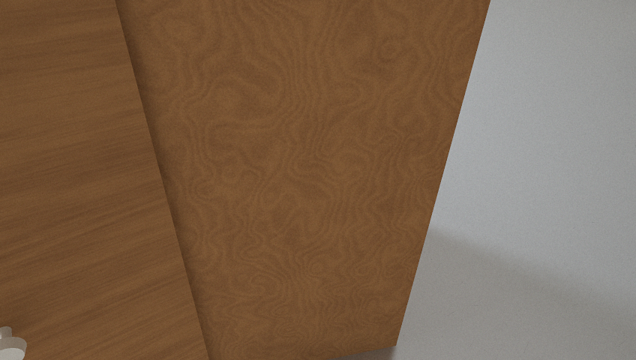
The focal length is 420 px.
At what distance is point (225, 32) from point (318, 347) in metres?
0.447

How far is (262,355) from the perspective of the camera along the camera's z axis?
1.843 feet

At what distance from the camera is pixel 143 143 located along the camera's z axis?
31.8 centimetres

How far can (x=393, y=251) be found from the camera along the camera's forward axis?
484mm

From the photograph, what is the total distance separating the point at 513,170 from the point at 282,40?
83.0cm

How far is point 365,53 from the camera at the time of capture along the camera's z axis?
0.323m

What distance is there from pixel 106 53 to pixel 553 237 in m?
0.825

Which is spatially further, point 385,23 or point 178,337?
point 178,337

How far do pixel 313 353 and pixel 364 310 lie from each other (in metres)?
0.107

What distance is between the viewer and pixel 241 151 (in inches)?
13.91

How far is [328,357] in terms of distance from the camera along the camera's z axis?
23.82 inches

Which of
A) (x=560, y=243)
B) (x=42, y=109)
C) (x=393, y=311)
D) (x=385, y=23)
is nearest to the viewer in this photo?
(x=42, y=109)

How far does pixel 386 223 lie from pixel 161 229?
226 millimetres

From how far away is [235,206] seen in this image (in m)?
0.390

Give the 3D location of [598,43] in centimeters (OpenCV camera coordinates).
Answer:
(108.5, -52.7, 163.1)

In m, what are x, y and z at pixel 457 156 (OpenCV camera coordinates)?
(0.335, -0.057, 1.014)

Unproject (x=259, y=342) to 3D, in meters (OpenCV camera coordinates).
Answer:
(-0.076, 0.209, 0.541)

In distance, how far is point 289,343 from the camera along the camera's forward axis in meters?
0.559

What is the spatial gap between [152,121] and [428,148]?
244 mm

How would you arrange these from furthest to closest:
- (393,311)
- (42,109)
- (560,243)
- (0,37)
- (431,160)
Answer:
(560,243)
(393,311)
(431,160)
(42,109)
(0,37)

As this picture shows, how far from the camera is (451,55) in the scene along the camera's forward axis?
0.341m
